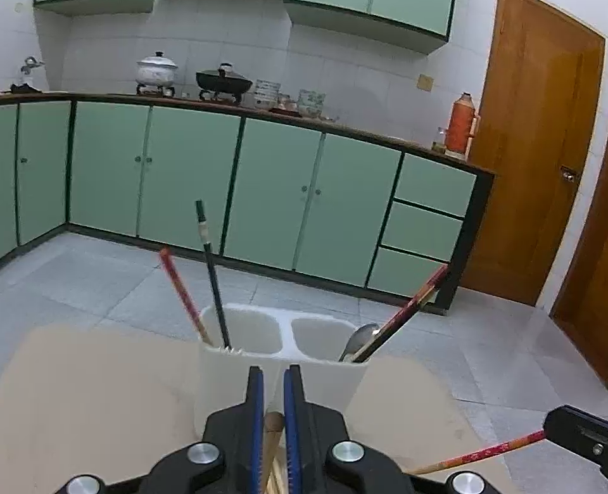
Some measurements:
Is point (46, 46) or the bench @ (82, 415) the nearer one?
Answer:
The bench @ (82, 415)
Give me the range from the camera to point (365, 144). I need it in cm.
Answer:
Approx. 166 cm
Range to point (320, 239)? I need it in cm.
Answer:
Approx. 182 cm
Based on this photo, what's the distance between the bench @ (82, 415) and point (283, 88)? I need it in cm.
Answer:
Approx. 209 cm
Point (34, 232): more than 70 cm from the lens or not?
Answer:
Yes
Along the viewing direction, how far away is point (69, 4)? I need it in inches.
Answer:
Approx. 65 in
